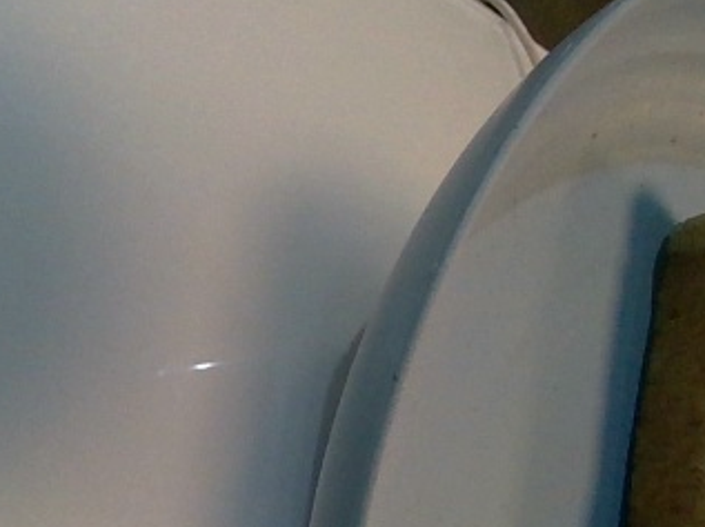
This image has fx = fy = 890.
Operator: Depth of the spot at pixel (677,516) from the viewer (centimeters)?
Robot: Roughly 13.4 centimeters
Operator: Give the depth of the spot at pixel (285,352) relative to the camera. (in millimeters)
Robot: Roughly 462 millimeters
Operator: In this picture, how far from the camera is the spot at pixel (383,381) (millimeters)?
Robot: Roughly 87 millimeters
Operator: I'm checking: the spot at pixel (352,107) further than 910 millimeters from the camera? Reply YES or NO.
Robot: NO
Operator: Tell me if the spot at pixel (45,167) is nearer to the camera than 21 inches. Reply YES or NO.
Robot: YES
